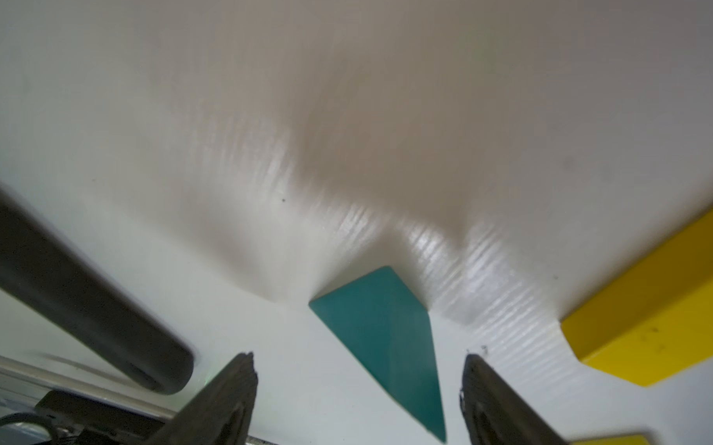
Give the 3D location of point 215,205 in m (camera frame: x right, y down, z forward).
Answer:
(-0.047, -0.005, 0.087)

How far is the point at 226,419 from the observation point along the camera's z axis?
7.7 cm

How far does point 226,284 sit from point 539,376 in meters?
0.142

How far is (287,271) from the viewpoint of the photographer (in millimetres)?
100

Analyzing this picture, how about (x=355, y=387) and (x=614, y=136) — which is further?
(x=355, y=387)

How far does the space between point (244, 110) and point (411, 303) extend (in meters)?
0.079

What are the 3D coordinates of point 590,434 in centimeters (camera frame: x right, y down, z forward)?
(12.6, 10.7, 14.1)

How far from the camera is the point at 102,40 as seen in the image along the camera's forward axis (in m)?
0.064

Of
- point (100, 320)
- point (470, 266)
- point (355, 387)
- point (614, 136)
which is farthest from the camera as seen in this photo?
point (355, 387)

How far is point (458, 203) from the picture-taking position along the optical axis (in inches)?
3.03

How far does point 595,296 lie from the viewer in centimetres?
8.9

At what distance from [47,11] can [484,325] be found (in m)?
0.156

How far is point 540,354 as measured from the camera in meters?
0.110

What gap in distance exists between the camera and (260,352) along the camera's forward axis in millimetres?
133

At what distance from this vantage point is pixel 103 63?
67mm

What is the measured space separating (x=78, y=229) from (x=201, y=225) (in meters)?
0.052

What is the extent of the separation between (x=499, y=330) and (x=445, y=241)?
0.161 feet

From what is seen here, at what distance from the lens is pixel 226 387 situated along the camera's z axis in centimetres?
7.7

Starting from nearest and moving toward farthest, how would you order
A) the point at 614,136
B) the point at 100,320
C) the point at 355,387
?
the point at 614,136 → the point at 100,320 → the point at 355,387

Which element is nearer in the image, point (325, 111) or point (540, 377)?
point (325, 111)

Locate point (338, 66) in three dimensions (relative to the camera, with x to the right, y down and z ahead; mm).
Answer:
(-4, -34, 61)

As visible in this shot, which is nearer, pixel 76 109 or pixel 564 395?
pixel 76 109

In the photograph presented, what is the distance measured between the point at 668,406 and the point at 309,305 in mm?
169
